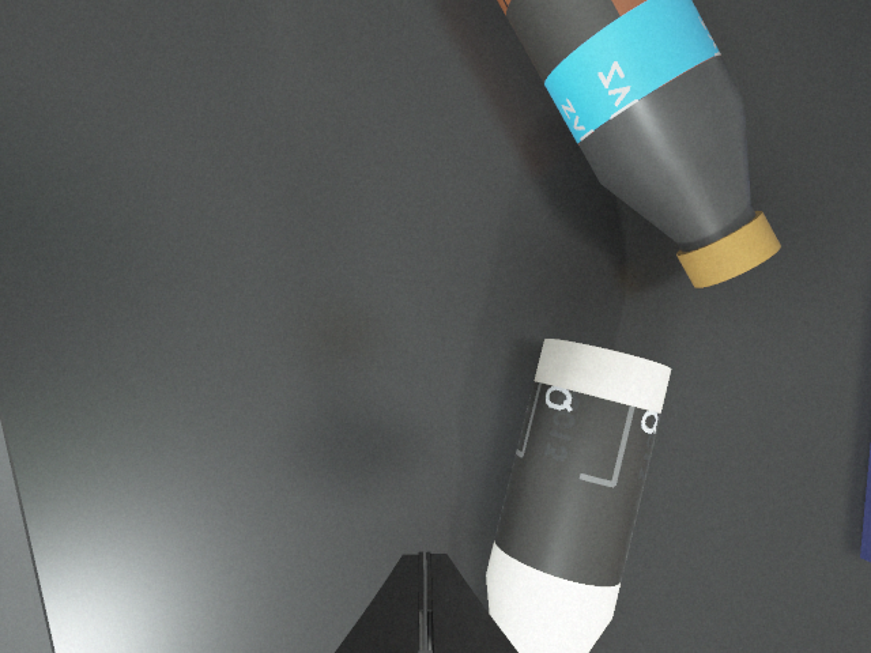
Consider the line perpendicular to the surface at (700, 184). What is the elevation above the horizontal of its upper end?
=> 56°
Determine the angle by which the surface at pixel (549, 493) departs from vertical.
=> 48°
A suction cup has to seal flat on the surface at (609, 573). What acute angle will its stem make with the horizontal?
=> 63°
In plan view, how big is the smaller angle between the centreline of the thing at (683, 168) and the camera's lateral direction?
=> 59°
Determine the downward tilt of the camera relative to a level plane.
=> 81°
